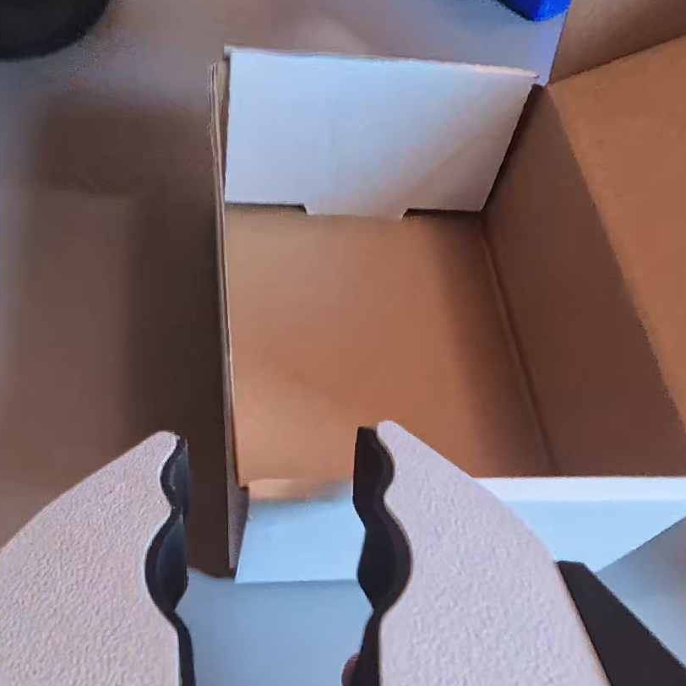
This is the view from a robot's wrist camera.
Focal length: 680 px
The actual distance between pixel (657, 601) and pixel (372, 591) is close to 13.1 centimetres.
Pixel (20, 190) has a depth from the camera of 25.4 centimetres.
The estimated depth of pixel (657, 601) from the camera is 19.5 centimetres.
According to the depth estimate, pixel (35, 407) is 19.7 centimetres from the camera.
